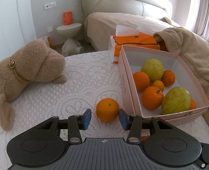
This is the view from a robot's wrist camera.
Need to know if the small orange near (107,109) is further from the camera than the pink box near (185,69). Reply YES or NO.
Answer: NO.
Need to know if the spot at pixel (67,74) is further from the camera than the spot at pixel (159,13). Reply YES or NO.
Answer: NO.
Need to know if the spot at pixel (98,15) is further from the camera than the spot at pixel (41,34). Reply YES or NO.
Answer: NO.
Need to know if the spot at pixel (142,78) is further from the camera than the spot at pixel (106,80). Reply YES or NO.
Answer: NO.
